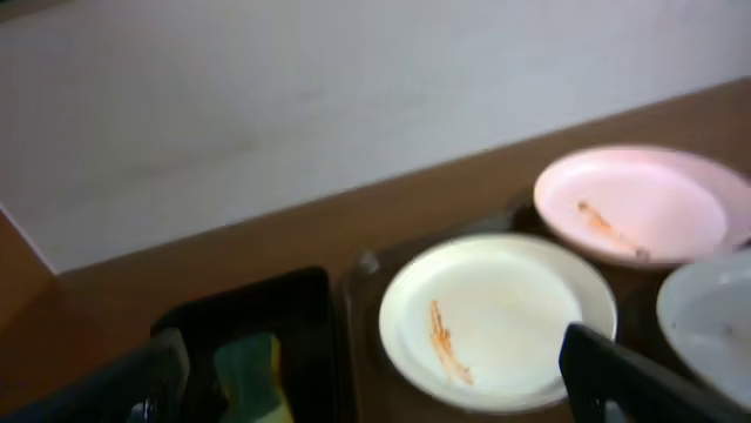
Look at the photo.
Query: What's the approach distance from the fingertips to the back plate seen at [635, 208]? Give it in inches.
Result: 11.4 inches.
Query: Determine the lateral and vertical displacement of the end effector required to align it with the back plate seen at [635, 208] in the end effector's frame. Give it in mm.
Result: 271 millimetres right, 99 millimetres down.
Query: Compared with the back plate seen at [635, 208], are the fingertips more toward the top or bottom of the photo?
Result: Bottom.
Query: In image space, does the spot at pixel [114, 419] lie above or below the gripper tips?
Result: Below.
